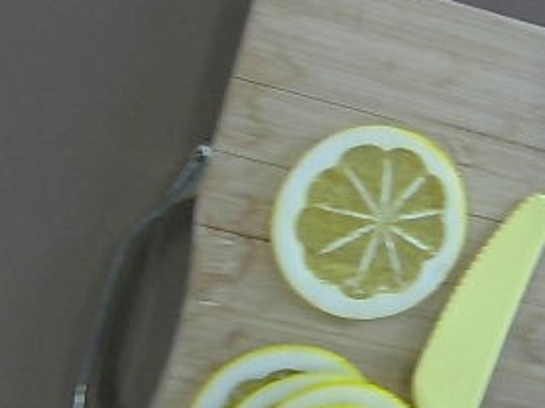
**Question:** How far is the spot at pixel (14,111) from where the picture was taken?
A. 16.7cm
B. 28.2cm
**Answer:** B

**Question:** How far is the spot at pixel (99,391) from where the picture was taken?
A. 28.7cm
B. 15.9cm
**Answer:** A

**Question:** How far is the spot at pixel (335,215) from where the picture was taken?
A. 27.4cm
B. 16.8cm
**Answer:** A

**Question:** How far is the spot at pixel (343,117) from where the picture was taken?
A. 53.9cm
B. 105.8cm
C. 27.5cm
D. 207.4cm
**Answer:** C

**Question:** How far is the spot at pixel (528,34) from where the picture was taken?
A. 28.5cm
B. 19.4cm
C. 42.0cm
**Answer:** A

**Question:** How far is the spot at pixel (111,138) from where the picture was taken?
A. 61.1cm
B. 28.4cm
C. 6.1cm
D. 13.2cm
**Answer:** B

